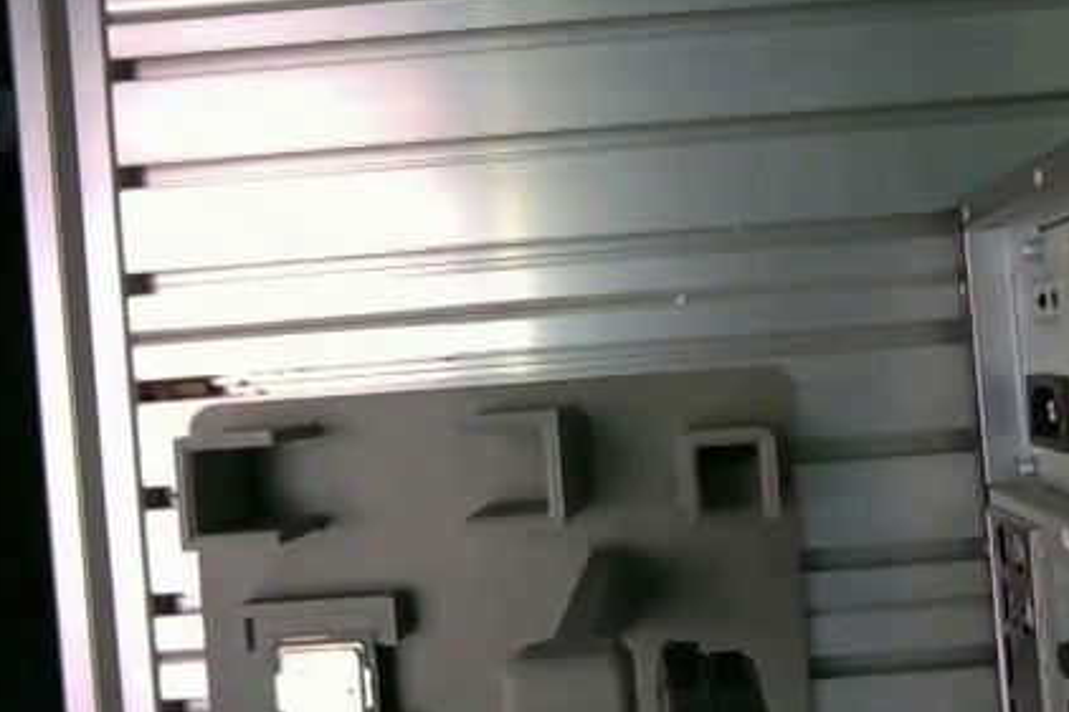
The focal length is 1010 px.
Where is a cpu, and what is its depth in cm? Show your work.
Location: (328, 692)
Opposite edges: (274, 689), (376, 689)
Span in the image = 376 - 274 = 102 px
Actual span ≈ 3.6 cm
Depth = focal length * actual span / span in the image = 1010 * 3.6 / 102 = 35.6 cm
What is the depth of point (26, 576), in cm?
121.8
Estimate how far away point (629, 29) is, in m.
0.365
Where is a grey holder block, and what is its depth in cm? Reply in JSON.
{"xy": [495, 586], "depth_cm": 36.2}
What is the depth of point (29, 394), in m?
1.212
